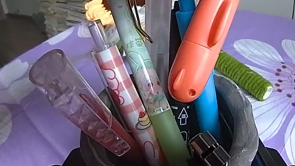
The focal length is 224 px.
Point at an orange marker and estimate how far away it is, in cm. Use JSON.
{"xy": [205, 41], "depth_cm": 7.5}
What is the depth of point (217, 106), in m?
0.10
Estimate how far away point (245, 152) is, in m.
0.08
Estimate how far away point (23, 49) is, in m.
1.78
